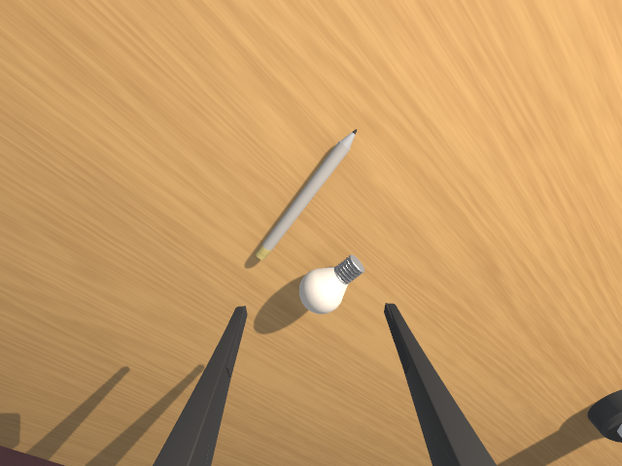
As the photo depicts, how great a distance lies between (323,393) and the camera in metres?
0.299

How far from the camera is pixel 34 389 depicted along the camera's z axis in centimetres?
29.9

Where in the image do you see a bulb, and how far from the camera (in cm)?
[328,284], 18.6 cm

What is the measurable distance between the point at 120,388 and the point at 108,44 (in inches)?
13.67

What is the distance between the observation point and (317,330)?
0.249 meters

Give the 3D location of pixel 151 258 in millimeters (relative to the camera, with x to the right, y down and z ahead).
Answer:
(-133, 21, 210)

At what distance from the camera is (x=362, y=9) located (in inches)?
5.26

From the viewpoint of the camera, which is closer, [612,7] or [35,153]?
[612,7]

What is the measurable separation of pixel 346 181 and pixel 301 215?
0.136 feet

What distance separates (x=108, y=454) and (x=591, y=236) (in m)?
0.642

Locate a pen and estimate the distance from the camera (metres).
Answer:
(306,195), 0.173 metres

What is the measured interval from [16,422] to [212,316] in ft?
1.168

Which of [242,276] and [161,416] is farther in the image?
[161,416]

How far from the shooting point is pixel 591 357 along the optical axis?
26.5cm

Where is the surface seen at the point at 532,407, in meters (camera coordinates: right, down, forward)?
(0.272, 0.214, 0.310)

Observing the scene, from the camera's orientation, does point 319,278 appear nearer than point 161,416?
Yes

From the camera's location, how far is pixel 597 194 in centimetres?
18.1

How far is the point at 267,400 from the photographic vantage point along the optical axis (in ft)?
1.005

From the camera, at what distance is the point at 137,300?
0.760 ft
